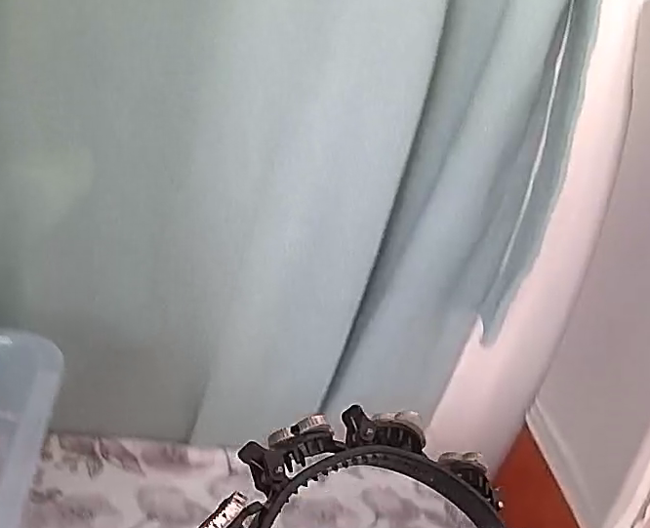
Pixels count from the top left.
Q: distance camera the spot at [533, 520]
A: ~486 millimeters
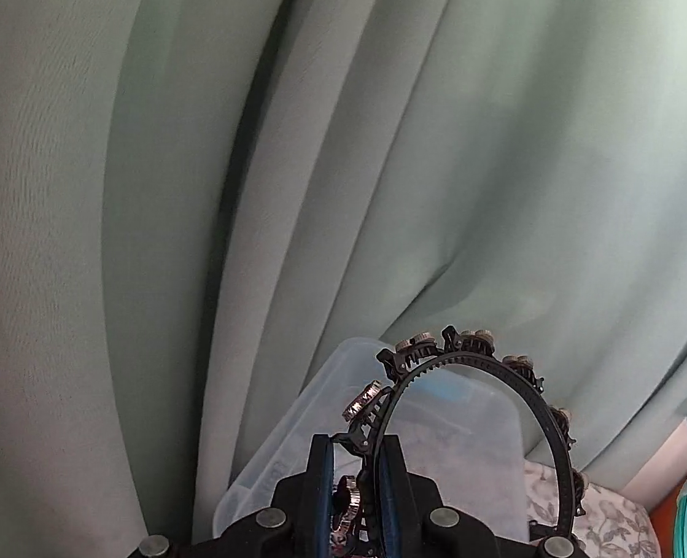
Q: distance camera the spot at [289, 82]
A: ~213 millimeters
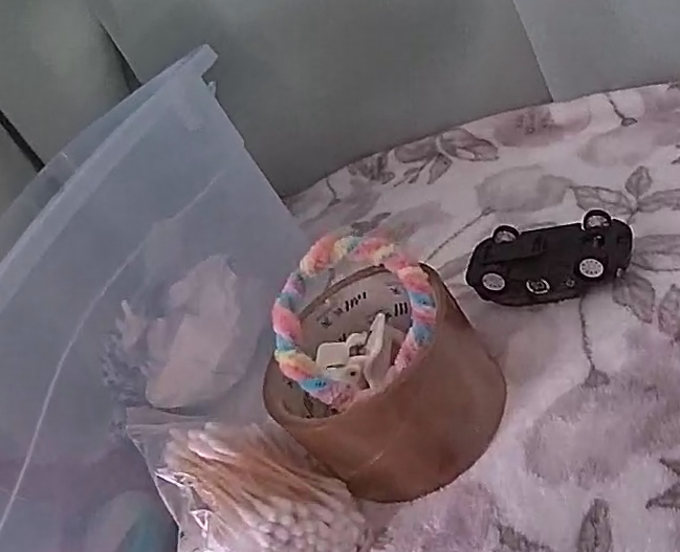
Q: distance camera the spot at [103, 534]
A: ~252 millimeters
